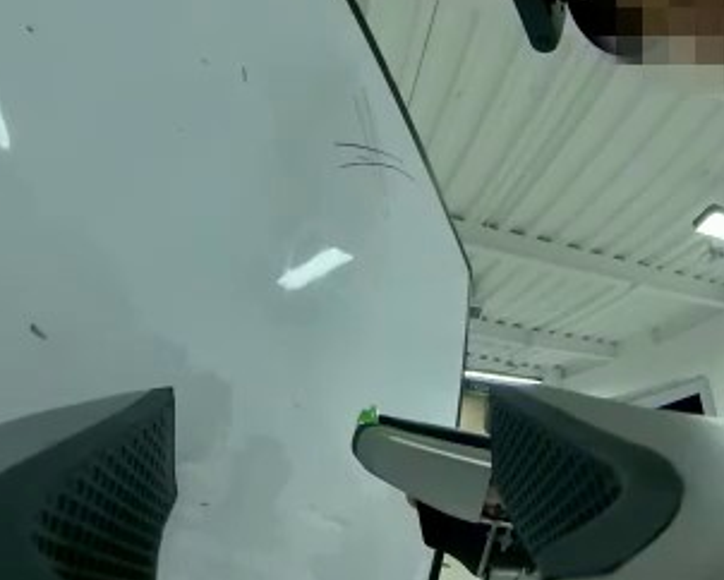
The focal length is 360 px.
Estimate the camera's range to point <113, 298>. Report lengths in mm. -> 152 millimetres
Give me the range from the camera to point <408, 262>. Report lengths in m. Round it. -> 0.51 metres
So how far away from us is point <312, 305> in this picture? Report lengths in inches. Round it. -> 12 inches
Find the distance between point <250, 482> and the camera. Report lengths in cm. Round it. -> 24 centimetres
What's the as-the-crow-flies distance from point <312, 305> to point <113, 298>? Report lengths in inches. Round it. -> 7 inches
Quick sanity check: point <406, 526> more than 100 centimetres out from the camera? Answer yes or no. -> no
